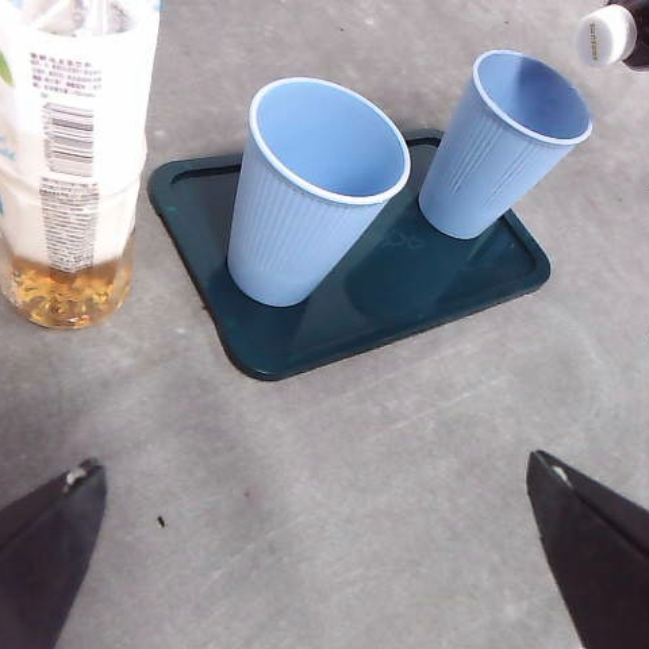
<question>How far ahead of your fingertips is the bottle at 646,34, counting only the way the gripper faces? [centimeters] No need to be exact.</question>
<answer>About 28 centimeters.</answer>
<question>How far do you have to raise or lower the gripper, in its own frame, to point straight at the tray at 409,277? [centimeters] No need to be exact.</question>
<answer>The gripper should go 5 centimeters down.</answer>
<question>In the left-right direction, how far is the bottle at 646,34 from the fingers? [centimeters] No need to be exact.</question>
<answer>From here, 19 centimeters right.</answer>
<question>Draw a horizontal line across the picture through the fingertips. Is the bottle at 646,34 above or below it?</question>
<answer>In the picture, the bottle at 646,34 is above the fingertips.</answer>
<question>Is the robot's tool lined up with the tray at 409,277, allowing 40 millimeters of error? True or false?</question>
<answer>false</answer>
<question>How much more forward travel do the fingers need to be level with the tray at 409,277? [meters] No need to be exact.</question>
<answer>0.30 meters.</answer>
